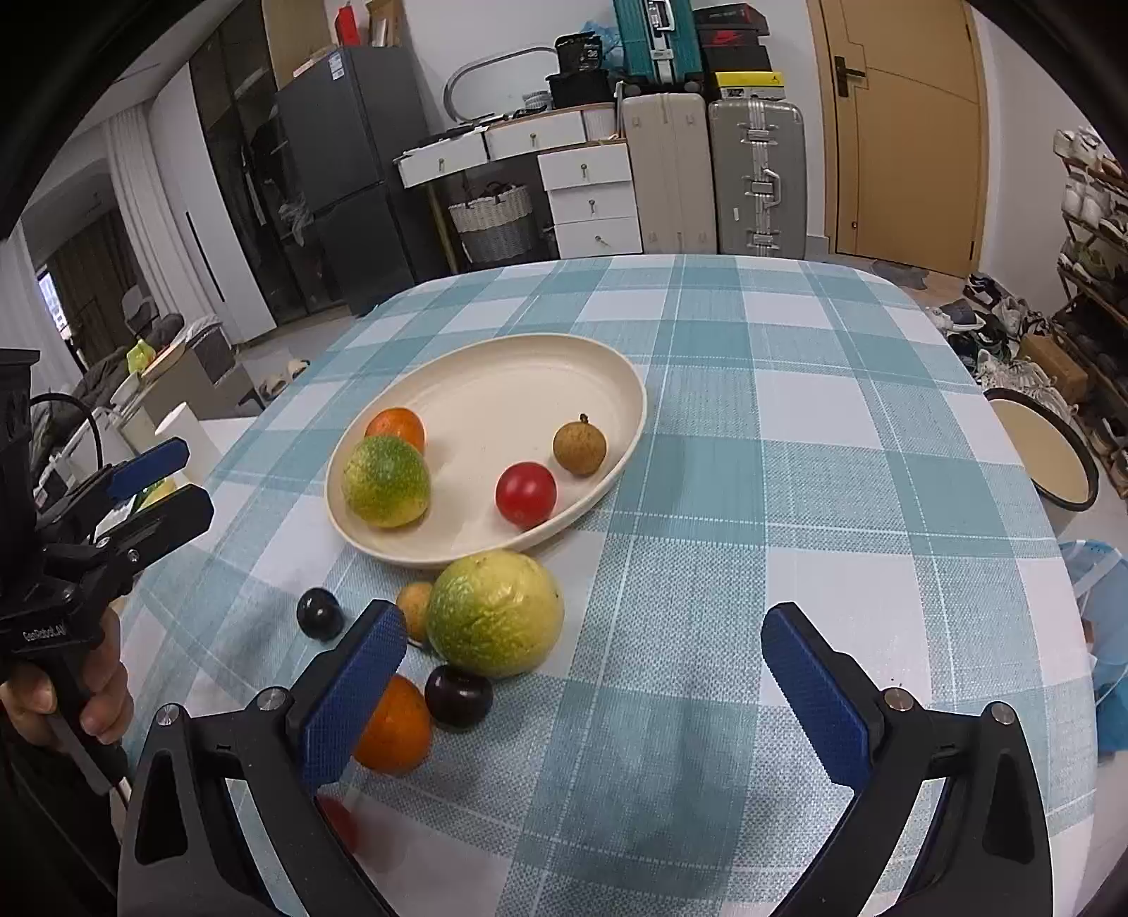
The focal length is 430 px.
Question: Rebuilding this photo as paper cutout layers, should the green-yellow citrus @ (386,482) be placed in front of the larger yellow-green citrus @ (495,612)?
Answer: No

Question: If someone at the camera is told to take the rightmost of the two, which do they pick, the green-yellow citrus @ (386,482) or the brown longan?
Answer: The brown longan

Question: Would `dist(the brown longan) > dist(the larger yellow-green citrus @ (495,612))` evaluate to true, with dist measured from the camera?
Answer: Yes

